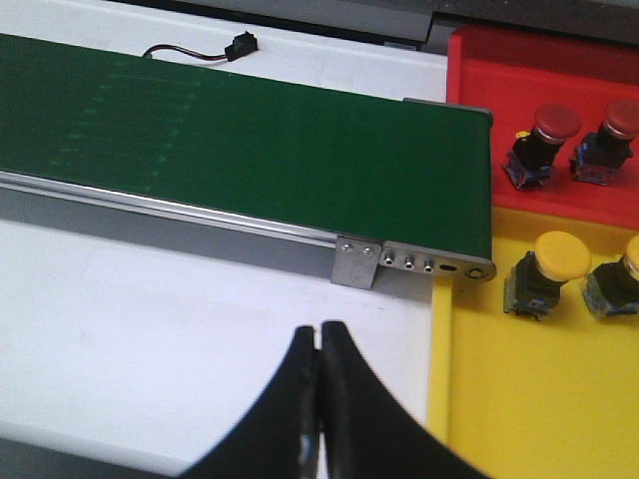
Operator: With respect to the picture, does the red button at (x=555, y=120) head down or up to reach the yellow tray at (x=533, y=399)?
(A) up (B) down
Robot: (B)
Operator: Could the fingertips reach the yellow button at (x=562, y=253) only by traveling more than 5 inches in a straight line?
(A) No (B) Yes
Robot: (B)
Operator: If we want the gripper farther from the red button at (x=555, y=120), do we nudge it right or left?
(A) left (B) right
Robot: (A)
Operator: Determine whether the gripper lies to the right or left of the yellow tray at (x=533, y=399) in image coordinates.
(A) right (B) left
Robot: (B)
